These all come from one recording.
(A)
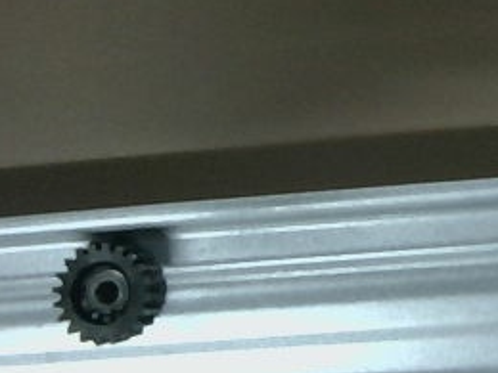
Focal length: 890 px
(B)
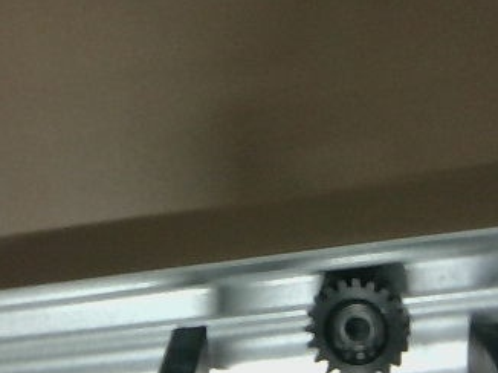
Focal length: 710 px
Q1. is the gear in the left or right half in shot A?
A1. left

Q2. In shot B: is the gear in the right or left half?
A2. right

